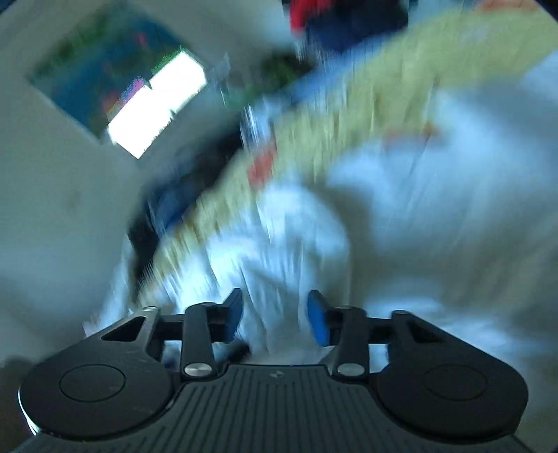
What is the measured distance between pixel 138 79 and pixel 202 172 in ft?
5.975

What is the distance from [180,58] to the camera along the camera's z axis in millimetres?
1862

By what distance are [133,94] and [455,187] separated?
2351 millimetres

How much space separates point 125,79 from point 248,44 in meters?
1.302

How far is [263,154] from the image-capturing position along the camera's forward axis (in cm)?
56.8

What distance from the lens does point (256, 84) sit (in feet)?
6.035

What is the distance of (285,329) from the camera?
166 mm

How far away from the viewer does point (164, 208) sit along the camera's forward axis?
0.698 m

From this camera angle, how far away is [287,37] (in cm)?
187.0

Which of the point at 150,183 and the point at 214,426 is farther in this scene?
the point at 150,183

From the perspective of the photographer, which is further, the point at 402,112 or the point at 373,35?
the point at 373,35

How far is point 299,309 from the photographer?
16.3 cm

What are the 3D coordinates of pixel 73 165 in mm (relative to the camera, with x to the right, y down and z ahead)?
(-1610, -538, 1541)

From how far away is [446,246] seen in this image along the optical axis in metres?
0.123

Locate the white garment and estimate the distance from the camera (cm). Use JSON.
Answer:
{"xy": [436, 208], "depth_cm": 14.0}

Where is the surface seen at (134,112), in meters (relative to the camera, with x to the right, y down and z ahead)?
(-1.177, -0.998, 1.752)

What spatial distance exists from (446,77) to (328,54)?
3.826 ft

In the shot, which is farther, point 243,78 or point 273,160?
point 243,78
